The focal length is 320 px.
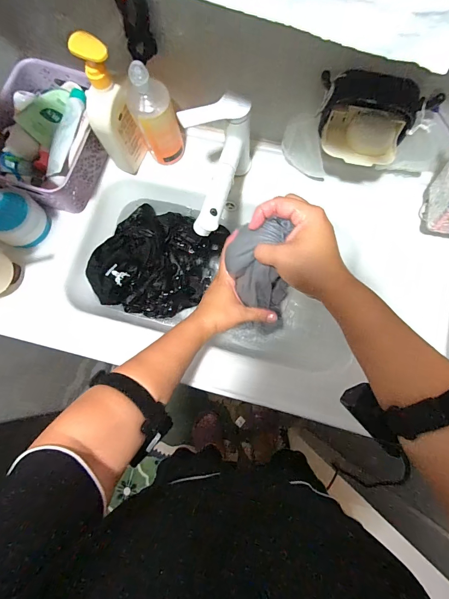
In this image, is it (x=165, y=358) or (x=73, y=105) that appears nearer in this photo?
(x=165, y=358)

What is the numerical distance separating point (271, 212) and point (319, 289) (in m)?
0.09

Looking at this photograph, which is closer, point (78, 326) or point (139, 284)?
point (139, 284)

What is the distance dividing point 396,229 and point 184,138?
0.45 meters

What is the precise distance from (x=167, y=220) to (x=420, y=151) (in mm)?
469

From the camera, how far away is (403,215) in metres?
0.59

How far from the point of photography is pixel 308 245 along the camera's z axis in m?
0.30

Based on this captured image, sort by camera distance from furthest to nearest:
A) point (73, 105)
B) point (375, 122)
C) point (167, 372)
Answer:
point (73, 105) > point (375, 122) > point (167, 372)

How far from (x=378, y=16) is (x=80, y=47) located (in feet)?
1.24

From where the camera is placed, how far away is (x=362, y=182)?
1.980 ft

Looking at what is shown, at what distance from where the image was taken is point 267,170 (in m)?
0.62

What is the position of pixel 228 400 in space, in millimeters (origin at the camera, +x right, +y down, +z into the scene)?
(8, 167, 534)

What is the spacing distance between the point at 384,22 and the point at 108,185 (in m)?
0.54

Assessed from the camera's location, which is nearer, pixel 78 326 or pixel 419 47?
pixel 419 47

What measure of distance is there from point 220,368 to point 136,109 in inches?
17.26

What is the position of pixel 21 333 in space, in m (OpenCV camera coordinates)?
(-0.446, 0.074, 0.714)

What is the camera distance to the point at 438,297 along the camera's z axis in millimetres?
544

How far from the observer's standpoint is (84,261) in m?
0.63

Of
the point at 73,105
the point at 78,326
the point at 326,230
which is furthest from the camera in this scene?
the point at 78,326

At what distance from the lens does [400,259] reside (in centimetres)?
57.0

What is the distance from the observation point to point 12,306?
671 mm

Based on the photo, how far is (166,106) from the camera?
517 mm

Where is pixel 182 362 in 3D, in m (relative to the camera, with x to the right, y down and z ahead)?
(-0.051, 0.079, 0.401)
